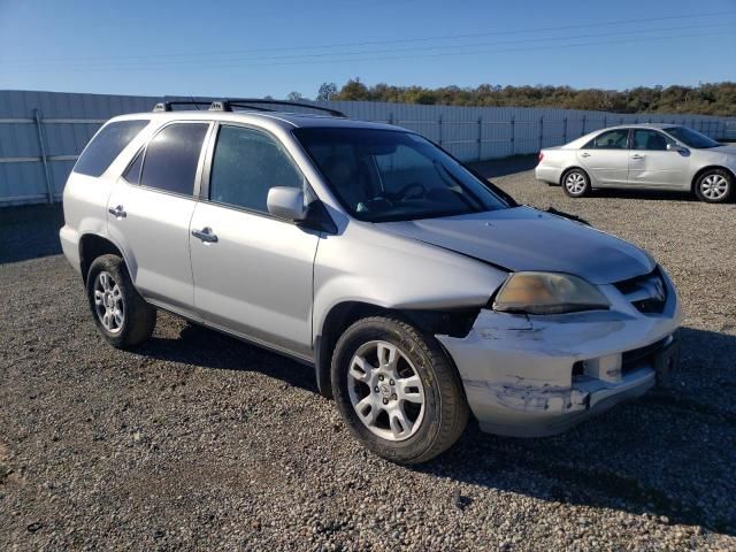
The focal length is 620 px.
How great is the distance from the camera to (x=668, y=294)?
337 centimetres

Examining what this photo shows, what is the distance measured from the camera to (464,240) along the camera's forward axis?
313 cm

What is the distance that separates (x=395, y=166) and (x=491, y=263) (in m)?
1.44

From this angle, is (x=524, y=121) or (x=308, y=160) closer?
(x=308, y=160)

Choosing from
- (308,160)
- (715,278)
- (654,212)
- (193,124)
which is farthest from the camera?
(654,212)

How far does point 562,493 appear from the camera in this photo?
2.90 metres

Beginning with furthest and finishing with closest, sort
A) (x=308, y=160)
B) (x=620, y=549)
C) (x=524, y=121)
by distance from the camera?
(x=524, y=121) → (x=308, y=160) → (x=620, y=549)

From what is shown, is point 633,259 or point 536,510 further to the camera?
point 633,259

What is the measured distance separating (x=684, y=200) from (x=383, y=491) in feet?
38.1

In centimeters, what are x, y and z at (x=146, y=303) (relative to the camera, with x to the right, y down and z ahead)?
(-167, 20, 466)

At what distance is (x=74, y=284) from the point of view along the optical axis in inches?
281

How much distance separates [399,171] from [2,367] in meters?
3.27

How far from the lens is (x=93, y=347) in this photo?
195 inches

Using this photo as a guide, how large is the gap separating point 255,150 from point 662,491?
9.62 feet

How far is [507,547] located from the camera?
2545 mm

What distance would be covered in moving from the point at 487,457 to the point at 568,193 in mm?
11344

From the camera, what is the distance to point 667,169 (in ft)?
39.4

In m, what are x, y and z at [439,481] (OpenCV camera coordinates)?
(0.35, 1.01, 3.03)

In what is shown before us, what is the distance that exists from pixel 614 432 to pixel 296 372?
7.05ft

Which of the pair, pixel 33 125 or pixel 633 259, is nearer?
pixel 633 259

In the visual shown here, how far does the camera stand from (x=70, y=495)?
2.97 m

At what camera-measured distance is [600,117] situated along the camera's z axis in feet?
112

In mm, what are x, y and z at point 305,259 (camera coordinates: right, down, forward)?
(-341, -91, 3357)
